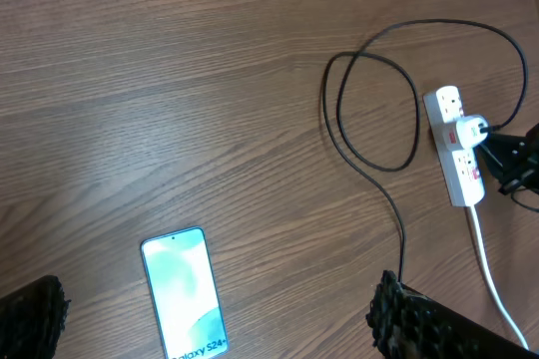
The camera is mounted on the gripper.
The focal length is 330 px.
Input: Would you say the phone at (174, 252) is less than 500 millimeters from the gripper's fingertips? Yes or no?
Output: Yes
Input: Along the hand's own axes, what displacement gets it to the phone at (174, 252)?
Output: 58 millimeters left, 170 millimeters down, 230 millimeters forward
